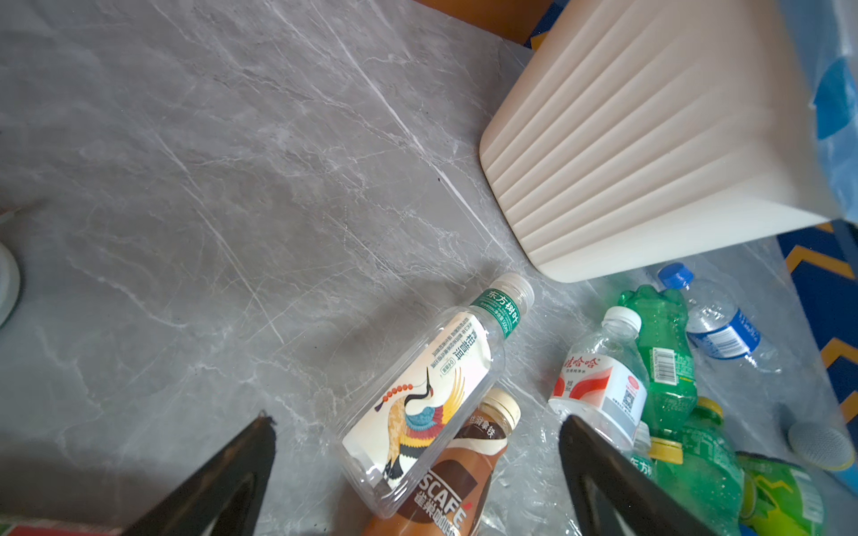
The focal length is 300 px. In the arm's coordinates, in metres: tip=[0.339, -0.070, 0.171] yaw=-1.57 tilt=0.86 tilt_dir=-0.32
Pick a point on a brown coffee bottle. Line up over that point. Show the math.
Brown coffee bottle: at (442, 508)
Where the gripper would land: (344, 401)
Gap right in the image ≈ 0.057 m
Gap up in the image ≈ -0.056 m
Image right, in the arm's axes = (cos(yaw), sin(yaw)) = (cos(-1.57), sin(-1.57)) = (0.001, -1.000)
Image up, in the arm's axes = (-sin(yaw), cos(yaw)) = (1.000, 0.001)
Move = gap right × image right + gap up × image up = 0.057 × (0.001, -1.000) + (-0.056) × (1.000, 0.001) = (-0.056, -0.057) m
New position = tip + move = (0.339, -0.070) + (-0.056, -0.057) = (0.283, -0.127) m
Length of the move = √((-0.056)² + (-0.057)²) = 0.080 m
Lined up already (within 0.02 m)? 0.080 ≥ 0.02, so no
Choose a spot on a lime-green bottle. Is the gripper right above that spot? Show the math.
Lime-green bottle: at (662, 343)
Where the gripper would land: (344, 401)
Gap right in the image ≈ 0.304 m
Gap up in the image ≈ 0.046 m
Image right, in the arm's axes = (cos(yaw), sin(yaw)) = (cos(-1.57), sin(-1.57)) = (0.001, -1.000)
Image up, in the arm's axes = (-sin(yaw), cos(yaw)) = (1.000, 0.001)
Move = gap right × image right + gap up × image up = 0.304 × (0.001, -1.000) + 0.046 × (1.000, 0.001) = (0.046, -0.304) m
New position = tip + move = (0.339, -0.070) + (0.046, -0.304) = (0.385, -0.374) m
Length of the move = √(0.046² + (-0.304)²) = 0.307 m
Lined up (within 0.02 m)? 0.307 ≥ 0.02, so no
